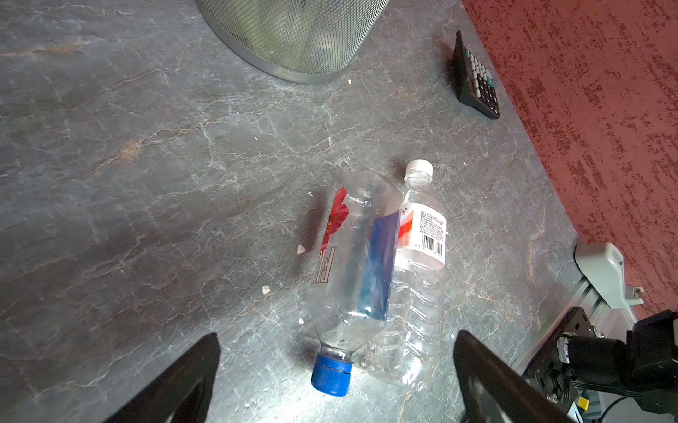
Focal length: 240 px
Question: closest to fingertips? the blue label / the white cap
Answer: The blue label

